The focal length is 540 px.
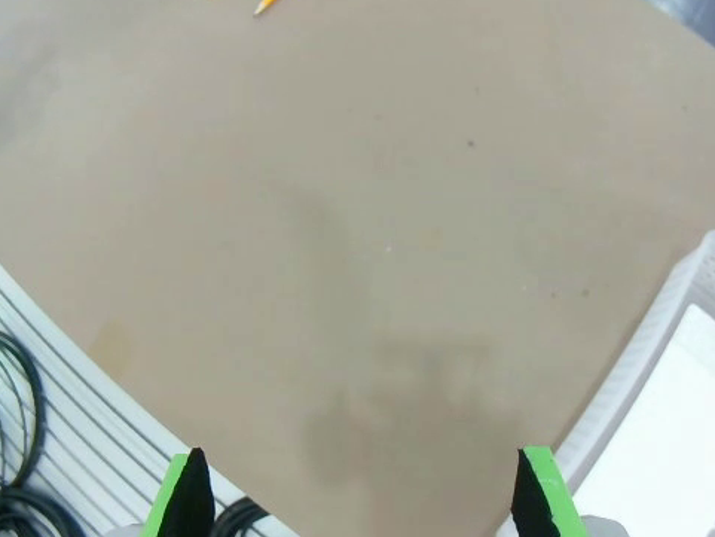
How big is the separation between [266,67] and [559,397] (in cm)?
38.3

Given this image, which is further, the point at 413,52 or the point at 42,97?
the point at 42,97

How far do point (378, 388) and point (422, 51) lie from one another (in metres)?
0.296

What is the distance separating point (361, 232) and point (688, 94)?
1.100 ft

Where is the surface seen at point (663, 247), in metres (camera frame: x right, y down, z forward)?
(0.255, -0.021, 0.403)

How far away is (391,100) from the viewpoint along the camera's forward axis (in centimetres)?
45.4

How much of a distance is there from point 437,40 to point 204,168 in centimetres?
23.8

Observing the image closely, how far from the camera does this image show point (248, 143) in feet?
1.520

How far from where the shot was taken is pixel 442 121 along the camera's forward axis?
44.5 cm

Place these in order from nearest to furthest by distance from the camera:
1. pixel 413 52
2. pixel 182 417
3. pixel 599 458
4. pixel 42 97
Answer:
1. pixel 599 458
2. pixel 182 417
3. pixel 413 52
4. pixel 42 97

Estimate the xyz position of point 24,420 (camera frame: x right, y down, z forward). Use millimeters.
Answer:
(-435, 188, 591)

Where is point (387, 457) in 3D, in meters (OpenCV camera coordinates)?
(0.023, 0.146, 0.402)

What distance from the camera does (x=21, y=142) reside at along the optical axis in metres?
0.503

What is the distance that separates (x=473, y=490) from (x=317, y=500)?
0.407ft

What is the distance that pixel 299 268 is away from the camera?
17.21 inches

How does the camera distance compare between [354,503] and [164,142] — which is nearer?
[354,503]

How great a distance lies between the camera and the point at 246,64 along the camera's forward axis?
47.9cm

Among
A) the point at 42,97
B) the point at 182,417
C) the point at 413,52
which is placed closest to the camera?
the point at 182,417

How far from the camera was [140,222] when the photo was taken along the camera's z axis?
46.4 cm

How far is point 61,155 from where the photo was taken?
490 mm

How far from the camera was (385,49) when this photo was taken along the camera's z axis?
0.464 meters

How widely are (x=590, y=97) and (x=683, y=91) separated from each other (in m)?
0.099

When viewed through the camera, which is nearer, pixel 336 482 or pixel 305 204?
pixel 336 482
